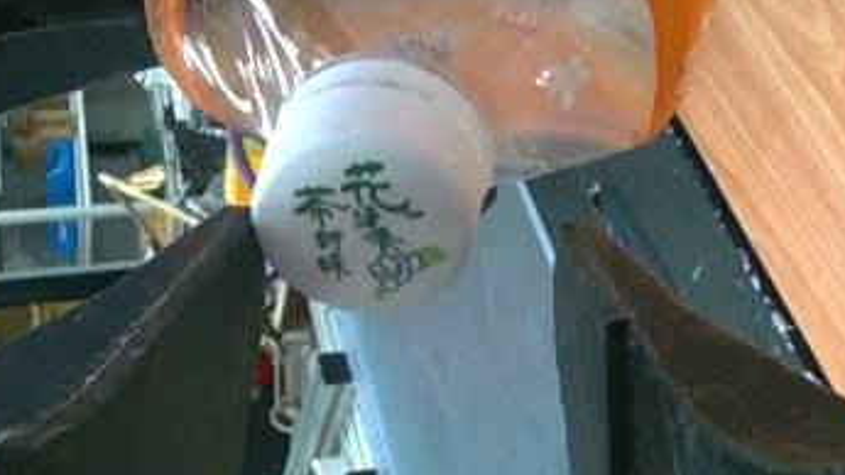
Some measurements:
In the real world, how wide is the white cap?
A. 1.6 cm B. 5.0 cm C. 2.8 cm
C
